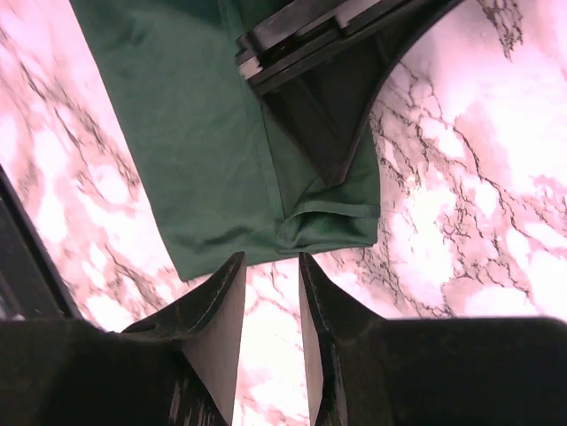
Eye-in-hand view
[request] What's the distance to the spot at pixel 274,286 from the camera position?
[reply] 10.5 inches or so.
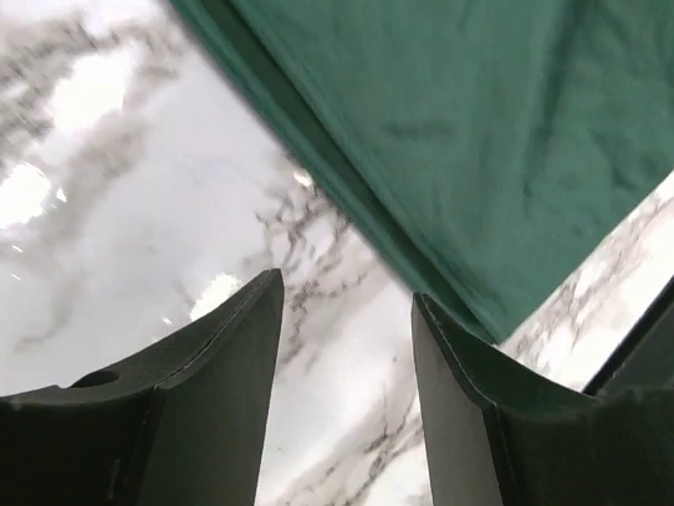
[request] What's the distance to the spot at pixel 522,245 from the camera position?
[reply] 8.7 inches or so.
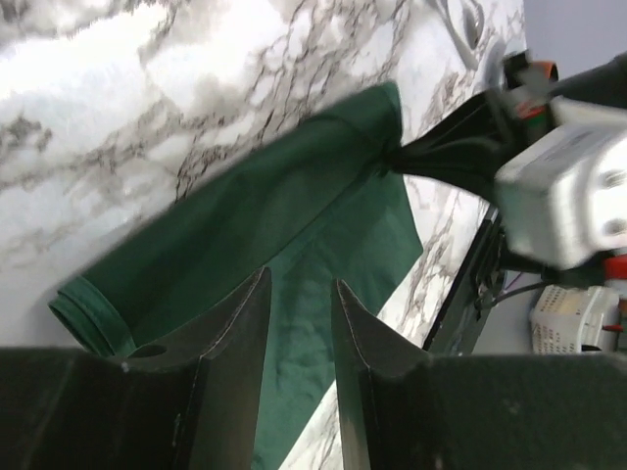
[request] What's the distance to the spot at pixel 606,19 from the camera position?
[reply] 22.4 inches or so.
